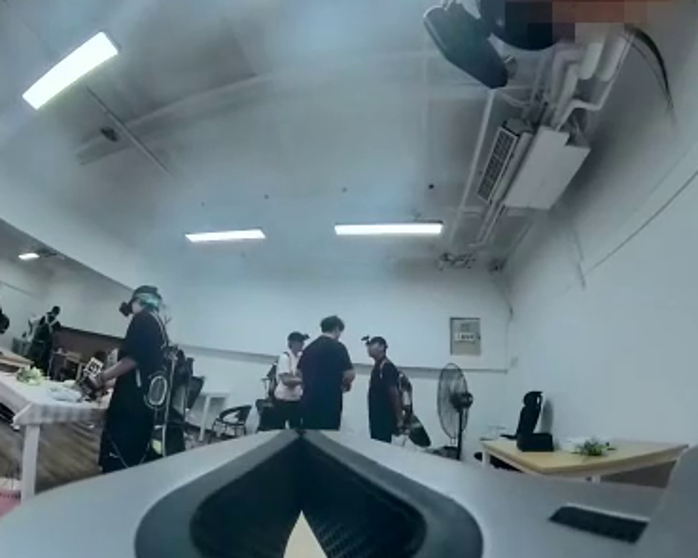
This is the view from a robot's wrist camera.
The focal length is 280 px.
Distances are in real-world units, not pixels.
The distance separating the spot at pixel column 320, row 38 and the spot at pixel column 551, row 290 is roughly 349 centimeters.
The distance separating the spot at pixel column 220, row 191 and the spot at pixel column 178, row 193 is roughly 69 centimeters.
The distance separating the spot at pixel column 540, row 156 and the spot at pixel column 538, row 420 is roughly 287 centimeters.
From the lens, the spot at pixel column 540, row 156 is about 211 centimeters away.
